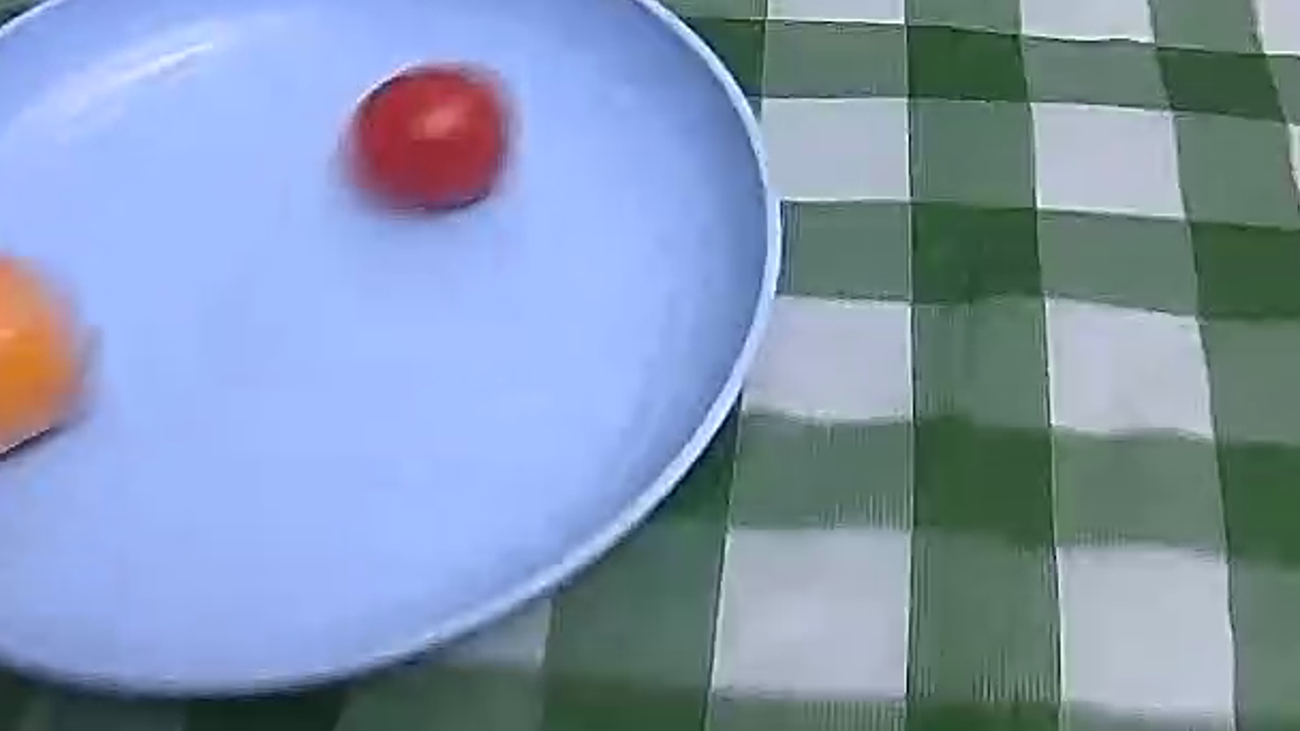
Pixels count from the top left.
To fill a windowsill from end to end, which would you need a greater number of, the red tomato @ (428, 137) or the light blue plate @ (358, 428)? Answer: the red tomato
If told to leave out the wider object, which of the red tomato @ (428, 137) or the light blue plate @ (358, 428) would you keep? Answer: the red tomato
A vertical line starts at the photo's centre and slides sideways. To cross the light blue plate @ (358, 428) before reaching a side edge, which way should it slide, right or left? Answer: left
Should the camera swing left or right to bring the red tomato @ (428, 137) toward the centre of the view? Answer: left
